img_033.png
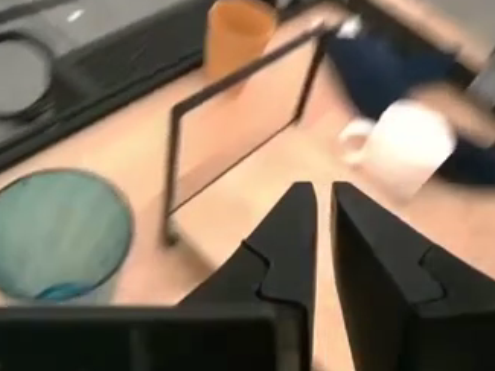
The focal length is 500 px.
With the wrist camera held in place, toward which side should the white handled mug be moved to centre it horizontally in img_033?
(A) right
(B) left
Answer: (B) left
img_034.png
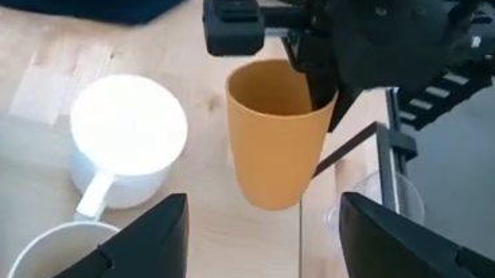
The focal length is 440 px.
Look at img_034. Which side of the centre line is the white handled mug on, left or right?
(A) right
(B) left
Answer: (B) left
